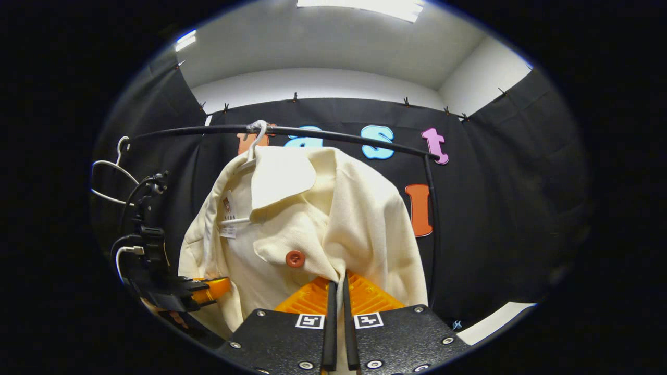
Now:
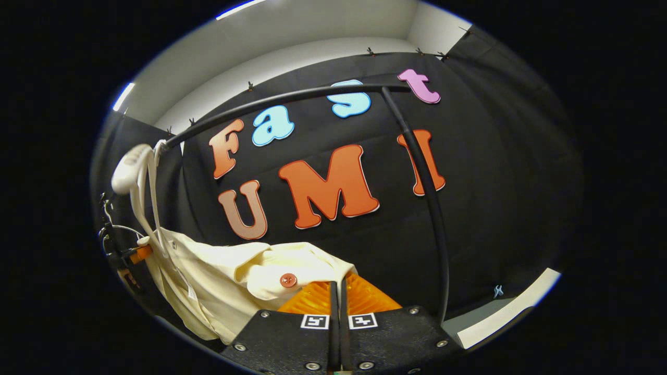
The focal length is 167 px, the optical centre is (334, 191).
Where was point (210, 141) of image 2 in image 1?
[239, 134]
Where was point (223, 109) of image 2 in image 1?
[261, 108]
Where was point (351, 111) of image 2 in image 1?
[376, 154]
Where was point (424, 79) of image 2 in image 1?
[441, 140]
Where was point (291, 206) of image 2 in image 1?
hidden
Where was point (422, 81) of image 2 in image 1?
[439, 142]
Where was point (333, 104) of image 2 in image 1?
[364, 144]
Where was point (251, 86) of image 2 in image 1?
[296, 98]
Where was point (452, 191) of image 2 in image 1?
[434, 238]
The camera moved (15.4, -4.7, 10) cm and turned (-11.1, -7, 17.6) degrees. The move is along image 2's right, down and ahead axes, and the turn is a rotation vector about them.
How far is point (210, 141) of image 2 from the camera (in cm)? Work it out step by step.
In image 1: (239, 134)
Lens distortion: too large to triangulate
Depth by eye ≈ 82.5 cm
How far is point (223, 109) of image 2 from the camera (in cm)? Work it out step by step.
In image 1: (261, 108)
Lens distortion: too large to triangulate
Depth by eye ≈ 86.2 cm
